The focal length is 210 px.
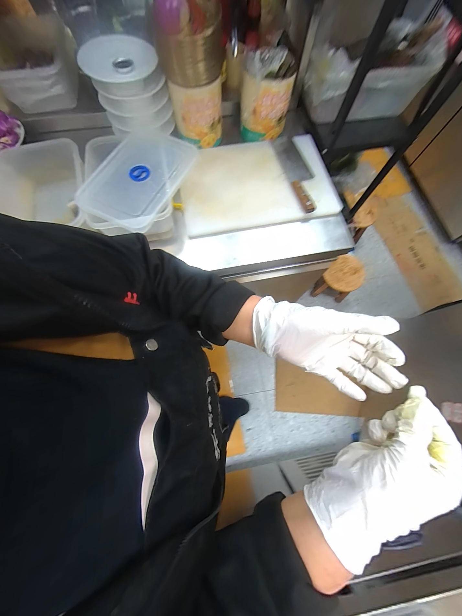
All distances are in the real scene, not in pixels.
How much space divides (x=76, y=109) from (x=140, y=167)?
1.444ft

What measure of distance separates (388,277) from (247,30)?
152.2cm

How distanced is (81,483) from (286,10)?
4.715 ft

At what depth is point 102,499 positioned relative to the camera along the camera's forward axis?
144 mm

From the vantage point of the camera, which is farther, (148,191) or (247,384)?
(247,384)

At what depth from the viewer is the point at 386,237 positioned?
5.120ft

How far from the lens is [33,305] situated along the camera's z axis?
0.135 metres

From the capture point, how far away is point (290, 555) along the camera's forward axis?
0.603 feet

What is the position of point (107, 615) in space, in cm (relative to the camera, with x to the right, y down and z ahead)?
(-6.8, 16.9, 11.4)

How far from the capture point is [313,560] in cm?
17.8

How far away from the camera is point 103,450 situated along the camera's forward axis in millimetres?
156

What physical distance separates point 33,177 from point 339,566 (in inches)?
40.83

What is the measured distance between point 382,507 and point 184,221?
69.9 cm

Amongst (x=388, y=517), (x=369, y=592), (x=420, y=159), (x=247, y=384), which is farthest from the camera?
(x=420, y=159)

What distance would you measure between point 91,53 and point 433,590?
1.464 meters

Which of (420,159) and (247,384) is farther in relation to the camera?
(420,159)

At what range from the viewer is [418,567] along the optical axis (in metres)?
0.458

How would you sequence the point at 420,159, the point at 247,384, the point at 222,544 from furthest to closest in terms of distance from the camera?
the point at 420,159
the point at 247,384
the point at 222,544

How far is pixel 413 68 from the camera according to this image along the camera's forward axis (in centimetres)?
61.6

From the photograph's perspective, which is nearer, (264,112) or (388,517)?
(388,517)

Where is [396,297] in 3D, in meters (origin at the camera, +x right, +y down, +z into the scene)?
(1.153, -0.073, 1.441)

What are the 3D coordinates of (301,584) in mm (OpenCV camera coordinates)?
(58, 228, 170)

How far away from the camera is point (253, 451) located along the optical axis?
46.61 inches
